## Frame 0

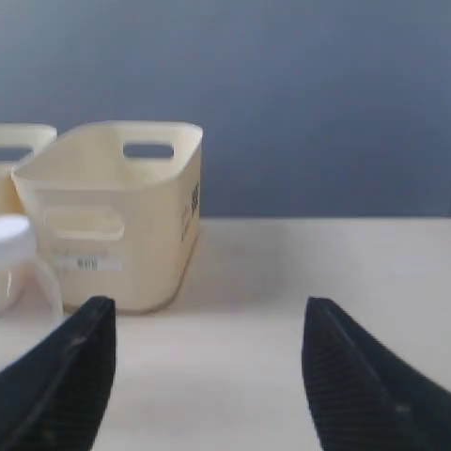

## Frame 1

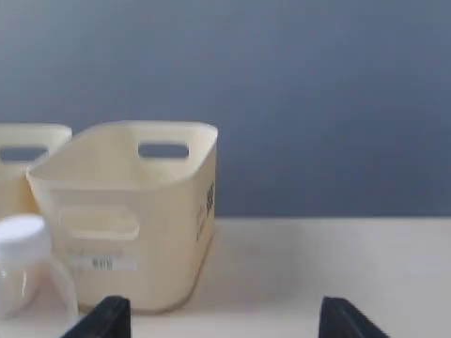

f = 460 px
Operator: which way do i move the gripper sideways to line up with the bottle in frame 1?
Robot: left
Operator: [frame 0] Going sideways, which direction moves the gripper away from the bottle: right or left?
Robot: right
